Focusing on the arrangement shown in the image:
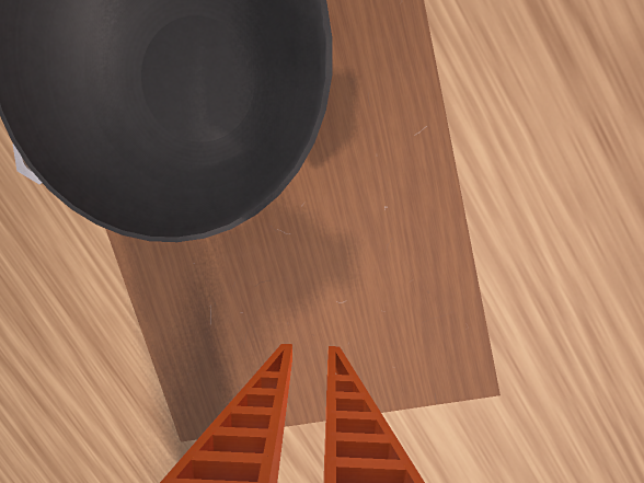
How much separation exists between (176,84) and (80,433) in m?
0.300

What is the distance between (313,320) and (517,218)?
6.14 inches

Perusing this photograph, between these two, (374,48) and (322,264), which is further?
(322,264)

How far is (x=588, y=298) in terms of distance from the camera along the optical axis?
26.9 centimetres

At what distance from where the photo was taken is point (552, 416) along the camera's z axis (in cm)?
28.9

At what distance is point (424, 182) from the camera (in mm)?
269

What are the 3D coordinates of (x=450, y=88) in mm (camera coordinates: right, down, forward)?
(81, -96, 256)

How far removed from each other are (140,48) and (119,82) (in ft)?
0.087

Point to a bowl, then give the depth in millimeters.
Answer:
[160, 95], 280 millimeters

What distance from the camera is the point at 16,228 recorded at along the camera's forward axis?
1.055 ft

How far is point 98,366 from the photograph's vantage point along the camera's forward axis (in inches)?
13.25

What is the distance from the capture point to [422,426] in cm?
30.5

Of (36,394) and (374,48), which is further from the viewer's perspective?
(36,394)

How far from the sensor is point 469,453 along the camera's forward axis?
11.98 inches

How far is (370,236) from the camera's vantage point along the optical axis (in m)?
0.282

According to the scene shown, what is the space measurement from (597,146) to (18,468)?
0.528 metres

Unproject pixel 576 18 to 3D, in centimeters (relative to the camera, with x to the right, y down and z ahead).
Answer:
(14.9, -13.1, 23.9)

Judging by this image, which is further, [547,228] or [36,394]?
[36,394]
